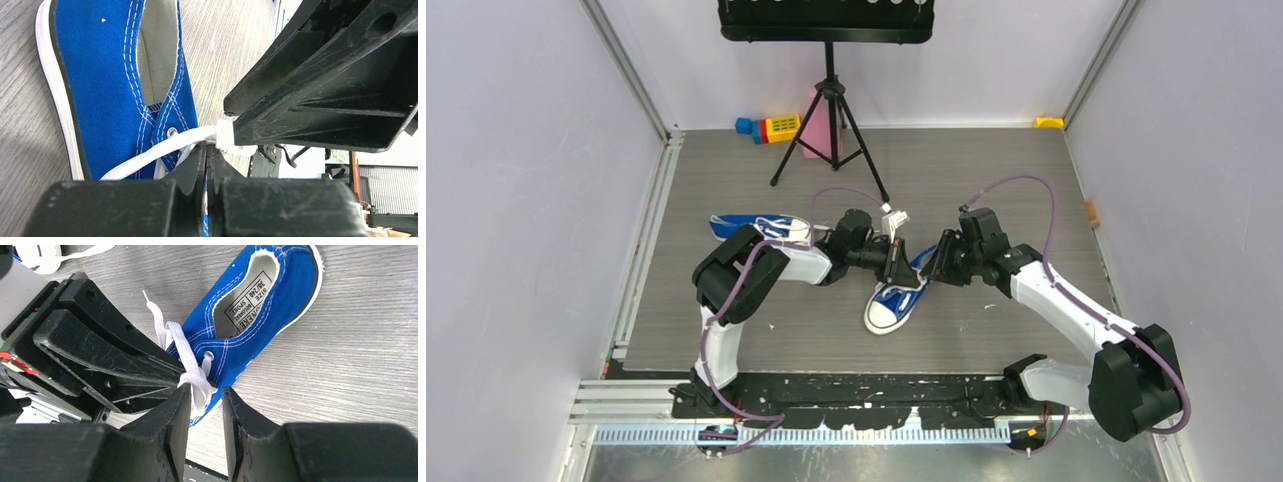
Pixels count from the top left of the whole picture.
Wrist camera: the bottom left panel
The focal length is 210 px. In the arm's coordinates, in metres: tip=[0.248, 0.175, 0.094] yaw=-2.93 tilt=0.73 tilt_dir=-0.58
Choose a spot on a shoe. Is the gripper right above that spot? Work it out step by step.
Shoe: pixel (276, 299)
Where the gripper would land: (226, 372)
Error right in the image ≈ 0.038 m
Error up in the image ≈ 0.060 m
Image right, in the arm's axes = (cos(yaw), sin(yaw)) = (cos(-2.93), sin(-2.93)) = (-0.978, -0.210)
Image up, in the arm's axes = (-sin(yaw), cos(yaw)) = (0.210, -0.978)
Move = error right × image right + error up × image up = 0.038 × (-0.978, -0.210) + 0.060 × (0.210, -0.978) = (-0.025, -0.067) m
New position = tip + move = (0.248, 0.175) + (-0.025, -0.067) = (0.223, 0.108) m
Distance to move = √((-0.025)² + (-0.067)²) = 0.072 m
Lined up (within 0.02 m)? 0.072 ≥ 0.02, so no
